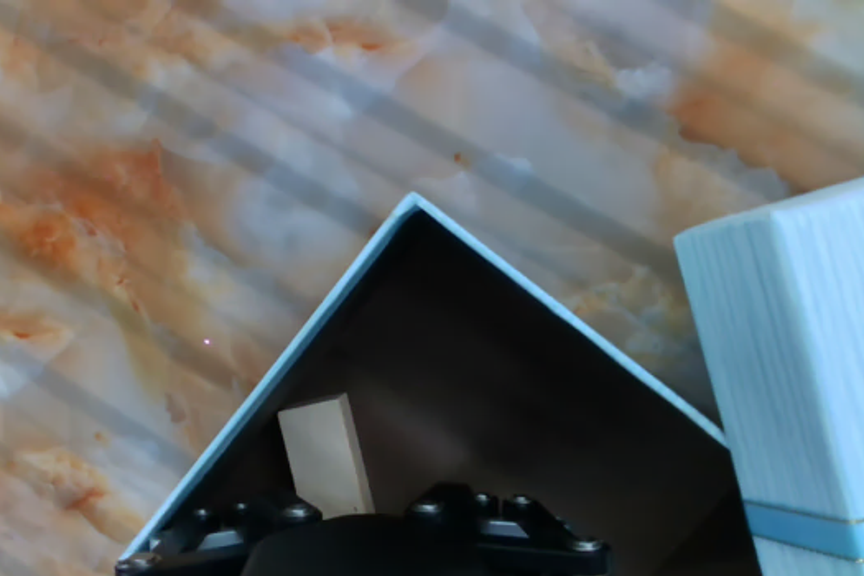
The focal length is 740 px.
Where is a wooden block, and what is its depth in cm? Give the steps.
Position in the image: (320, 435)
Opposite edges: (292, 469), (359, 452)
Size in pixels = √((359 - 292)² + (469 - 452)²) = 69 px
True size ≈ 2.5 cm
Distance from the camera = focal length · true size / size in pixels = 740 · 2.5 / 69 = 26.8 cm
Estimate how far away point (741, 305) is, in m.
0.173
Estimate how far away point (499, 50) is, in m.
0.265
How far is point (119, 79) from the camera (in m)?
0.290
